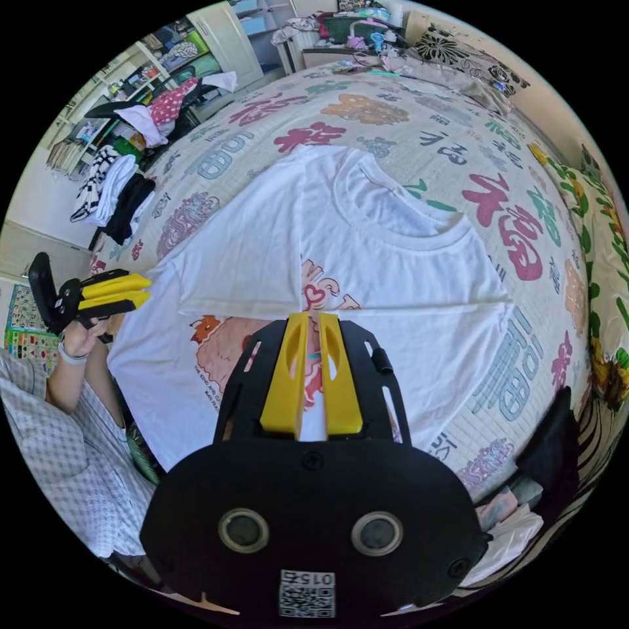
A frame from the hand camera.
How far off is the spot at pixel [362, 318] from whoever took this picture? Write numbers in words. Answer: two hundred eight millimetres
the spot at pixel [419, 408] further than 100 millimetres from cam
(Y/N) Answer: Y
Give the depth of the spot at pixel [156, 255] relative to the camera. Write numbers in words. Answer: two hundred eighty-one millimetres
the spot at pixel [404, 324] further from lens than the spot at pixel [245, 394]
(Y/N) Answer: Y
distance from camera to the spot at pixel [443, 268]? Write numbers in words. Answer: one hundred ninety-three millimetres
